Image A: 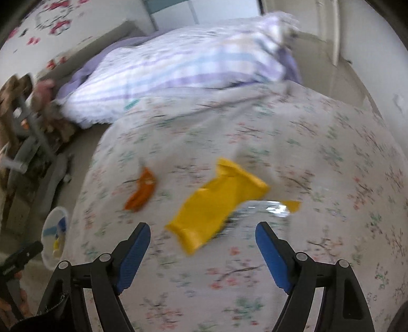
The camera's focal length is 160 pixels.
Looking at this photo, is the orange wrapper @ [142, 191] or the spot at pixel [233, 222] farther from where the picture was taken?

orange wrapper @ [142, 191]

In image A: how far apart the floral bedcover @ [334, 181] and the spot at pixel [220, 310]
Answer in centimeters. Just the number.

22.2

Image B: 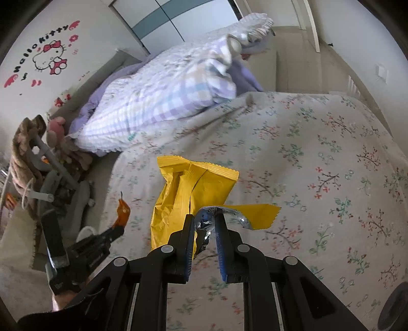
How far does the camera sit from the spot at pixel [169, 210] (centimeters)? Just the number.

13.8

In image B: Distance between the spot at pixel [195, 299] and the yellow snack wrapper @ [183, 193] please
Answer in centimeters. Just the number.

17.4

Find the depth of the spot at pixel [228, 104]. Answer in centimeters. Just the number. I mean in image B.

29.2

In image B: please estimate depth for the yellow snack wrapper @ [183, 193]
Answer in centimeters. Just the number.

13.2

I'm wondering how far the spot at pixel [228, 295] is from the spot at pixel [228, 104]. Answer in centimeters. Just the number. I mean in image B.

33.5

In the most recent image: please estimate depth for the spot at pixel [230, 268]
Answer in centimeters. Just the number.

6.5

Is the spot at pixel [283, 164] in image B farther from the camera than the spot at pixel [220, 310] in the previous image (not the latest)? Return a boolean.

true

